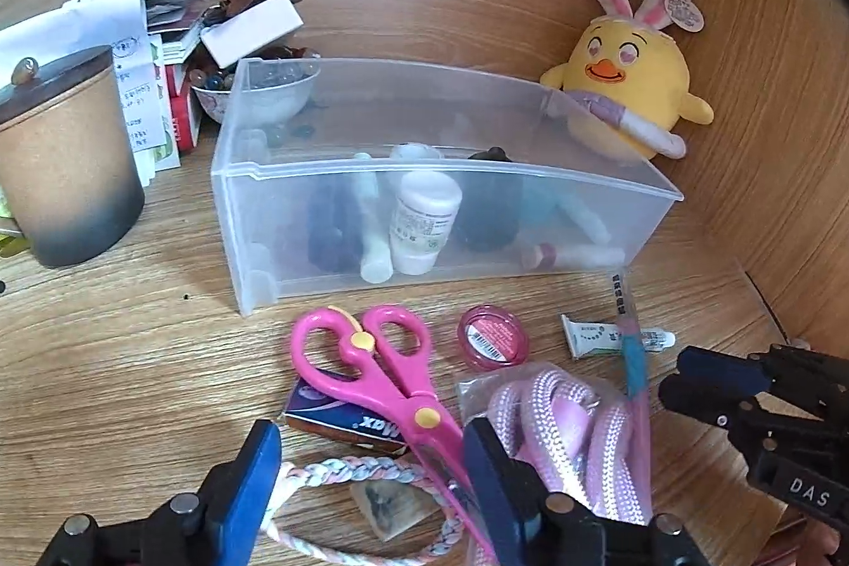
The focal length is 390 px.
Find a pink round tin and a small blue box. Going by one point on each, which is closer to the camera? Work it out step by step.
Pink round tin: pixel (494, 338), depth ≈ 17.2 cm
Small blue box: pixel (348, 421), depth ≈ 14.0 cm
Comparison: 14.0 < 17.2
Closer: small blue box
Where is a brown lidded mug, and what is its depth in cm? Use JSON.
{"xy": [63, 161], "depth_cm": 13.5}
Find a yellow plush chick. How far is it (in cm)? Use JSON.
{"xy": [627, 78], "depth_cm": 26.4}
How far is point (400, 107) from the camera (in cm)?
26.0
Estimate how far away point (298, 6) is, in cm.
25.9
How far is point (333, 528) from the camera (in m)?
0.125
